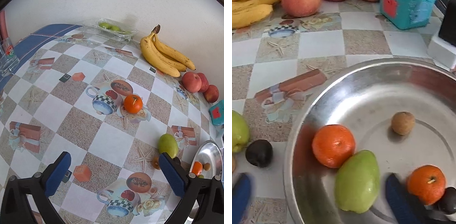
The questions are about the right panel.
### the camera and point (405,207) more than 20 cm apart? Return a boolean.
false

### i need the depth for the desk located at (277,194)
17.4 cm

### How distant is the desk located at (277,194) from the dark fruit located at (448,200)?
16.7 cm

